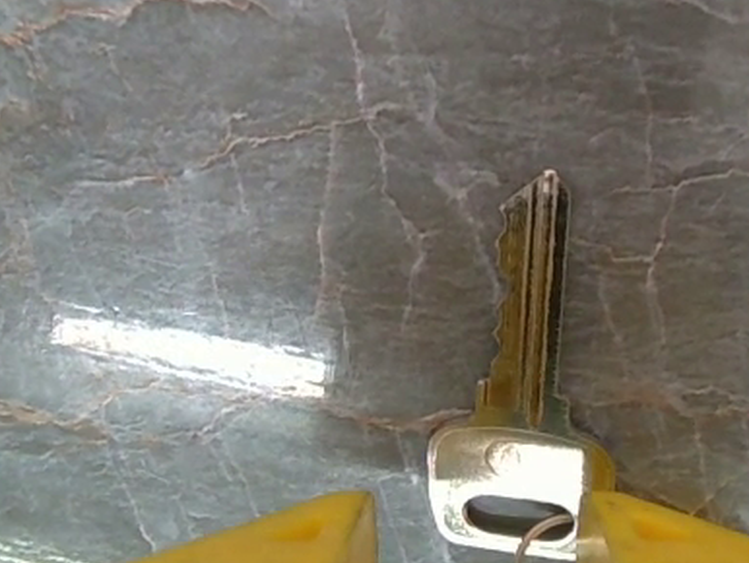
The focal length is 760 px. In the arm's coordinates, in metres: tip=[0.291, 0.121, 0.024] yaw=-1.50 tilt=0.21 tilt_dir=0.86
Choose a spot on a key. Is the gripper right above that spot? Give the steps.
Key: at (509, 468)
Going straight down, the gripper lands at: (487, 484)
Offset right in the picture ≈ 0.002 m
Offset up in the picture ≈ 0.003 m
Picture right, in the arm's axes = (cos(yaw), sin(yaw)) = (cos(-1.50), sin(-1.50)) = (0.071, -0.997)
Picture up, in the arm's axes = (-sin(yaw), cos(yaw)) = (0.997, 0.071)
Move = offset right × picture right + offset up × picture up = 0.002 × (0.071, -0.997) + 0.003 × (0.997, 0.071) = (0.003, -0.002) m
Target = tip + move = (0.291, 0.121) + (0.003, -0.002) = (0.294, 0.119) m
Length of the move = √(0.003² + (-0.002)²) = 0.004 m
Lined up (within 0.02 m)? 0.004 < 0.02, so yes
